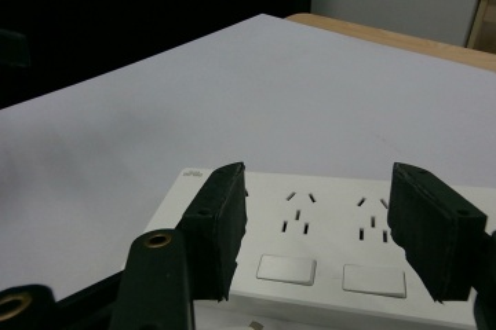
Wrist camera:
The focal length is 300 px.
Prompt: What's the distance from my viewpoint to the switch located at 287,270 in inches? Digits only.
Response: 6.0

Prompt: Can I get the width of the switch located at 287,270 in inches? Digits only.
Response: 0.5

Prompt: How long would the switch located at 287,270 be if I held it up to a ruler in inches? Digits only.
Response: 1.1

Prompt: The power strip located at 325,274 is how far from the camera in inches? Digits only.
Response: 5.9

